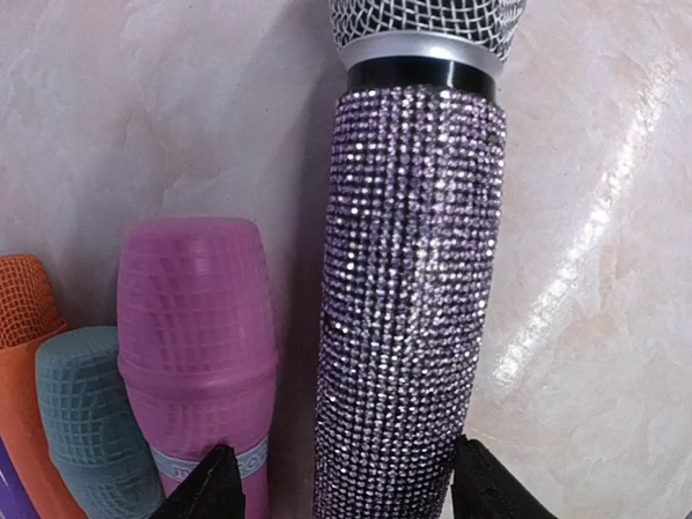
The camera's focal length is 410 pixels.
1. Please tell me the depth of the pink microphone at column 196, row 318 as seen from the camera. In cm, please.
It's roughly 8.9 cm from the lens.
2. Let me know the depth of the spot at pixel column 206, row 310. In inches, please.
I'd say 3.5 in.
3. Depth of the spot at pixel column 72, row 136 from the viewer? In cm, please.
13.2 cm or so.
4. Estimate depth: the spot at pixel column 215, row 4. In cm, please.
Around 12.0 cm.
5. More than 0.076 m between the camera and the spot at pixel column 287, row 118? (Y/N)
Y
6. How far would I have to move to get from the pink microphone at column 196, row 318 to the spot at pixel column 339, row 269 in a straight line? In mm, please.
That's roughly 35 mm.
